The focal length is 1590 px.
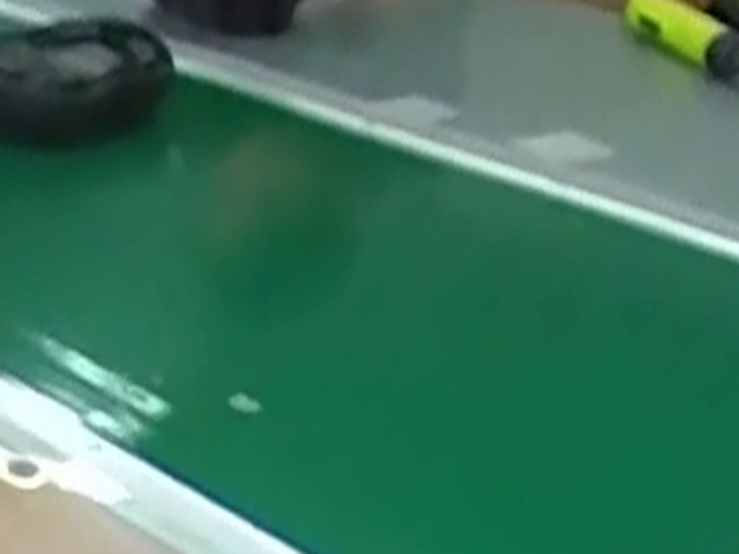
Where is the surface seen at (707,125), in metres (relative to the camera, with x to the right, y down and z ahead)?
(0.319, -0.144, 1.544)

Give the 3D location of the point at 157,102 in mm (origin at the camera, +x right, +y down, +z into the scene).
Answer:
(-172, -142, 1286)

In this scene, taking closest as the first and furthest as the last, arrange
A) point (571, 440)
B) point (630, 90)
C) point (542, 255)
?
point (542, 255), point (571, 440), point (630, 90)

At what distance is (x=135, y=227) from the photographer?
1.413 m

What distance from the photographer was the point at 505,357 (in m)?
1.362

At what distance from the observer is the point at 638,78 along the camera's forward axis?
61.76 inches

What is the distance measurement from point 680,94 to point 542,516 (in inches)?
16.98

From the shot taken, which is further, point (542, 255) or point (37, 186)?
point (37, 186)

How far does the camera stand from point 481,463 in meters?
1.421

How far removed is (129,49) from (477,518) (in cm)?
53.7

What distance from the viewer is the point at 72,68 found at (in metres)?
1.226

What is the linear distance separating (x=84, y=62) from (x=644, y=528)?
60.4cm

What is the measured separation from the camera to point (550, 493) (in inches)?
56.20

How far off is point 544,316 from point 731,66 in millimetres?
388

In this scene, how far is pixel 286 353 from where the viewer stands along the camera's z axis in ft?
4.783

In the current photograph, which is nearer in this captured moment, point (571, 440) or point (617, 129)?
point (571, 440)

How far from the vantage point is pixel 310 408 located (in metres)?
1.463

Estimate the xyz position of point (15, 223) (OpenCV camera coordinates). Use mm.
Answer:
(-333, -50, 1474)

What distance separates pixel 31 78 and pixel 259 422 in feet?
1.383

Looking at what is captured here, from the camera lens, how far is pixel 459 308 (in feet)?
4.411

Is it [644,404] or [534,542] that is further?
[534,542]

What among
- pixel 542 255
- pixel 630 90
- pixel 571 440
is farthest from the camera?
pixel 630 90
